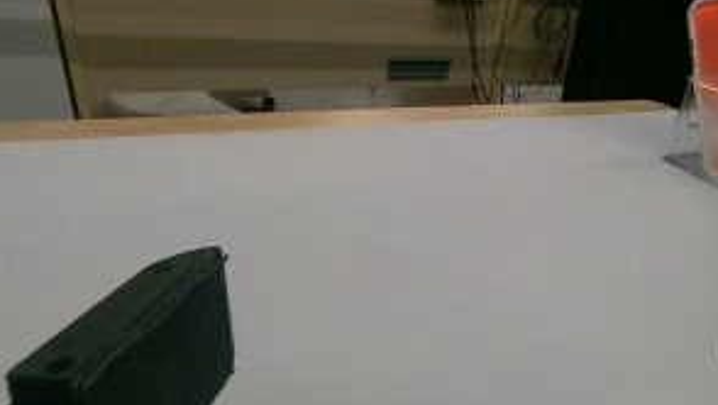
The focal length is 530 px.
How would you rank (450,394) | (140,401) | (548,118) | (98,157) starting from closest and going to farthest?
1. (140,401)
2. (450,394)
3. (98,157)
4. (548,118)

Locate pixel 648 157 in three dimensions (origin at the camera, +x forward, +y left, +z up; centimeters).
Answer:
(44.8, -25.8, 4.1)

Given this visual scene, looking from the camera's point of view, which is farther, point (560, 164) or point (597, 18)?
point (597, 18)

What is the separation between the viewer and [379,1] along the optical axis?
1.479 meters

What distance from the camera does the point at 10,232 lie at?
0.279m

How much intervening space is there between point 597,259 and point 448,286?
0.324ft

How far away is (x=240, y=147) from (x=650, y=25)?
4.185 ft

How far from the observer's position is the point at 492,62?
1699 mm

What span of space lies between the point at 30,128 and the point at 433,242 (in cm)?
33.8

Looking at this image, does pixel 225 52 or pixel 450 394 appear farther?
pixel 225 52

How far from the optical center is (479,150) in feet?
1.411

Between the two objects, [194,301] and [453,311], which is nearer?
[194,301]

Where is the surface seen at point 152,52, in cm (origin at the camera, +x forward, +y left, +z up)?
(135.4, 48.6, 35.7)

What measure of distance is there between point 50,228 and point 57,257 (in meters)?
0.029

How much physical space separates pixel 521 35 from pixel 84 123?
1505 mm

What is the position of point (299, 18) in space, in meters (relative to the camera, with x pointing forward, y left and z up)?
(1.433, 0.149, 0.477)

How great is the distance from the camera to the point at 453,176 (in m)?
0.378

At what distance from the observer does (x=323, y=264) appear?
0.890 feet

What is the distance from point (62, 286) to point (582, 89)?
1545 mm

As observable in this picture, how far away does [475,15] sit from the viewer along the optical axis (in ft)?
5.243

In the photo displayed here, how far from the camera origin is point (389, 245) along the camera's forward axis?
293mm

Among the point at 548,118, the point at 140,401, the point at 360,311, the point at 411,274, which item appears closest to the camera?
the point at 140,401

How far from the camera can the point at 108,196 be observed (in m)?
0.318
